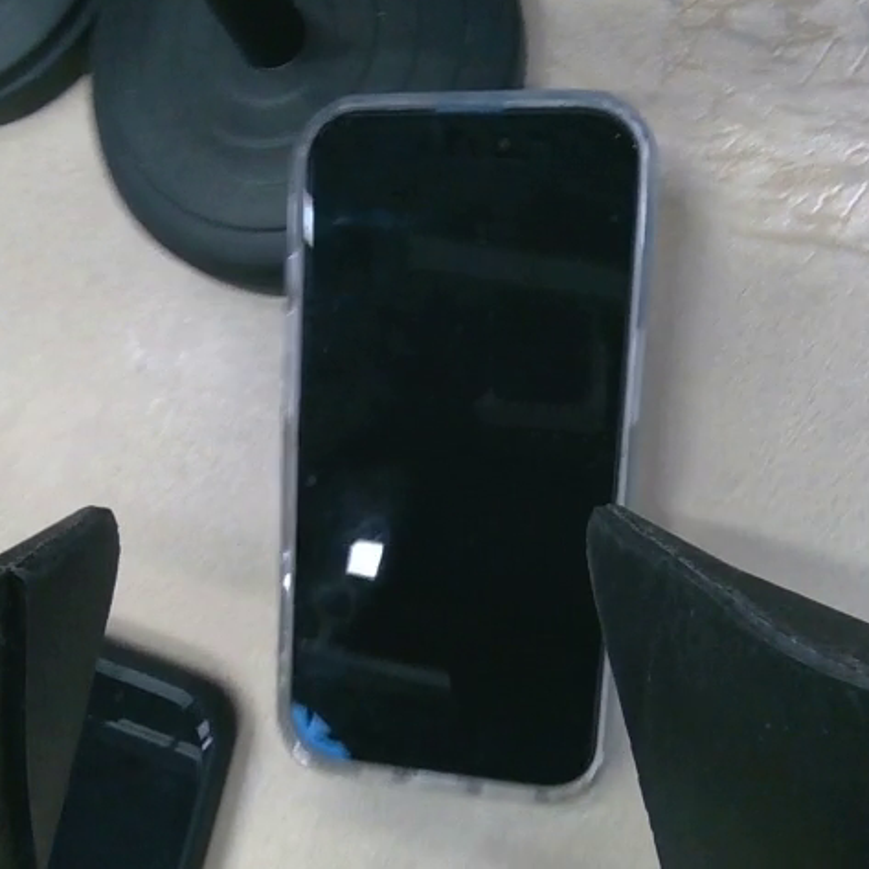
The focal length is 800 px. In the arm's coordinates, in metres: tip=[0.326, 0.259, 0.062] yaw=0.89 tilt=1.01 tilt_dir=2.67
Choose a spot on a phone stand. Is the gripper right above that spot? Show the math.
Phone stand: pixel (223, 61)
Spot straight below the gripper: (391, 519)
Error right in the image ≈ -0.039 m
Error up in the image ≈ 0.109 m
Image right, in the arm's axes = (cos(yaw), sin(yaw)) = (cos(0.89), sin(0.89)) = (0.629, 0.777)
Image up, in the arm's axes = (-sin(yaw), cos(yaw)) = (-0.777, 0.629)
Move = error right × image right + error up × image up = -0.039 × (0.629, 0.777) + 0.109 × (-0.777, 0.629) = (-0.109, 0.038) m
Target = tip + move = (0.326, 0.259) + (-0.109, 0.038) = (0.217, 0.297) m
Length of the move = √((-0.109)² + 0.038²) = 0.115 m
Lined up (within 0.02 m)? 0.115 ≥ 0.02, so no
